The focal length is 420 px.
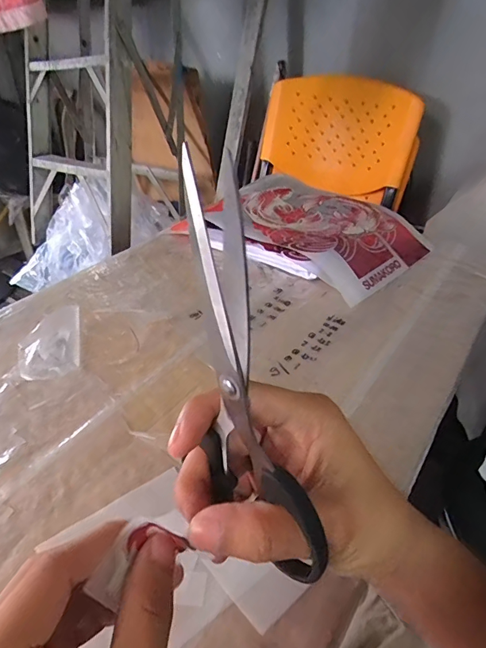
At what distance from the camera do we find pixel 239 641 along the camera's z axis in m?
0.283

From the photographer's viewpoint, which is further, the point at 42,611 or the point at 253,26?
the point at 253,26

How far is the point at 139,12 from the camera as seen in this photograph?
1.524 meters

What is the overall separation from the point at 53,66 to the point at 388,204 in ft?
3.616

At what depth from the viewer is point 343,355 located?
0.514 meters

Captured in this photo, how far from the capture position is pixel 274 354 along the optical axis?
52.2 centimetres

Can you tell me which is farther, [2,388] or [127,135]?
[127,135]

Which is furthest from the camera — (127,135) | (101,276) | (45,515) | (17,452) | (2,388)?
(127,135)

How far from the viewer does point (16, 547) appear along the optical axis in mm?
333

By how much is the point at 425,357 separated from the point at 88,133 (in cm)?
157.7

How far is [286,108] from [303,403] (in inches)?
51.86

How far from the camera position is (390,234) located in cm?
71.2

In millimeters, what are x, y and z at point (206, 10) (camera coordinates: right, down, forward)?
(-126, -1084, 1464)

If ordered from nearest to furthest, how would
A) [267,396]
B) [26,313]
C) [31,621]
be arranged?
1. [31,621]
2. [267,396]
3. [26,313]

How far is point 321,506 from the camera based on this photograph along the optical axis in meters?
0.182

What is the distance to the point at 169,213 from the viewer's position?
59.20 inches

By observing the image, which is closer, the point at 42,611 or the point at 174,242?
the point at 42,611

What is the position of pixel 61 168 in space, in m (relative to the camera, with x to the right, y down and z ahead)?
(-0.586, -0.503, 1.367)

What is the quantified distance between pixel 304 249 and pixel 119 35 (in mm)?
913

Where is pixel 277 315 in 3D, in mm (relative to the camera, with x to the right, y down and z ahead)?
(48, -12, 590)

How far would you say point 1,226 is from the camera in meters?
2.194

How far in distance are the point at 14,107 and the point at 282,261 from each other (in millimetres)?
2070
